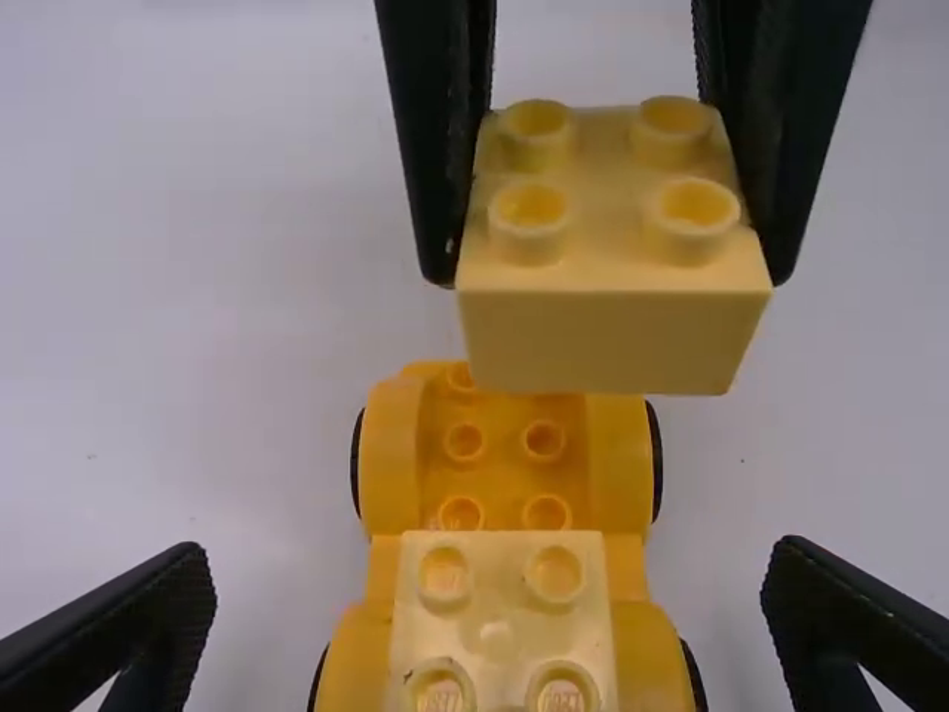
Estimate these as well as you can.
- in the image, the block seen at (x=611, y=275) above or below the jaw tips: above
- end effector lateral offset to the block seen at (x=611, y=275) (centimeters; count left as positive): -1.2
